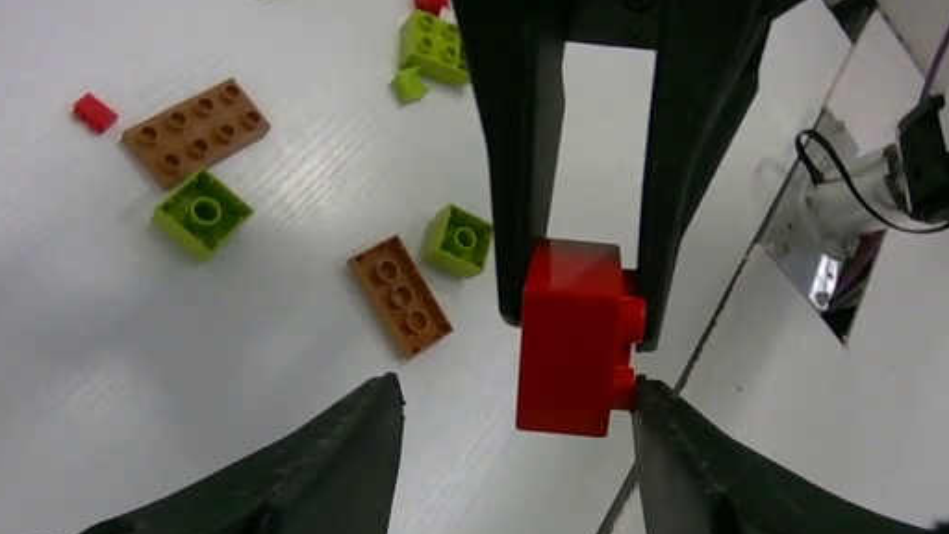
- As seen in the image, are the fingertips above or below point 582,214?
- In the image, the fingertips are below point 582,214.
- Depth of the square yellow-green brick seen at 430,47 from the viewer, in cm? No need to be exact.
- Looks like 44 centimetres.
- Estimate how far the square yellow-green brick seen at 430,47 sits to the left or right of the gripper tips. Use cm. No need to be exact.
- My estimate is 6 centimetres left.
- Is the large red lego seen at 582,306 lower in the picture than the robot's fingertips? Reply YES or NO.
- NO.
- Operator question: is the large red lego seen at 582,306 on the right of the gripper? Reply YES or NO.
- YES.
